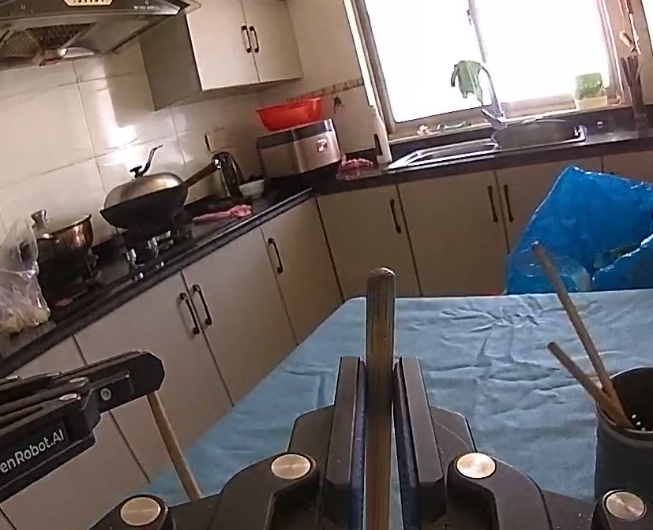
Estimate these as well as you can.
[request] Length of the straight line joining the surface at x=475, y=290 and the surface at x=504, y=73? Roughly is fine.
[reply] That's roughly 1.0 m.
[request] For this image, determine the depth of the surface at x=447, y=24. Roughly is fine.
[reply] The camera is 2.0 m from the surface at x=447, y=24.
[request] Is the surface at x=304, y=453 nearer to the point the photo was taken from than the surface at x=242, y=145?
[reply] Yes
[request] Quick one: the surface at x=316, y=18 nearer the lens than the surface at x=475, y=290?
[reply] No
[request] From where this photo was taken, how far away is the surface at x=306, y=213? Roughly is fine.
[reply] 1.9 m, roughly.
[request] The surface at x=504, y=73 — depth? Roughly is fine.
[reply] That's 2.0 m.
